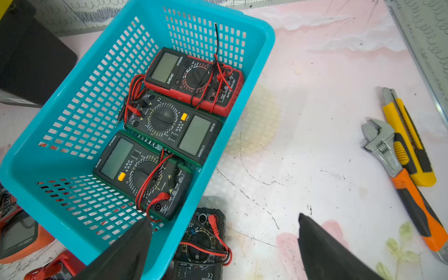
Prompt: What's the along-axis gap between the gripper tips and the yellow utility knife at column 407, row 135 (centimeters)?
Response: 16.5 cm along the approach axis.

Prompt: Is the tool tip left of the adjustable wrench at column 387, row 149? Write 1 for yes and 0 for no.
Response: 1

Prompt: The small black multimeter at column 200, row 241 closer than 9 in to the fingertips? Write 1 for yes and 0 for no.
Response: 1

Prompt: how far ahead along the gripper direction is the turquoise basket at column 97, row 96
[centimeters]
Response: Around 21.0 cm forward.

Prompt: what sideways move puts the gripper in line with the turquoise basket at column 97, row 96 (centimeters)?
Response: Approximately 22.1 cm to the left.

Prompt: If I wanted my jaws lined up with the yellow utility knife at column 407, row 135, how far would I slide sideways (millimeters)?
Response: It comes to 297 mm to the right.

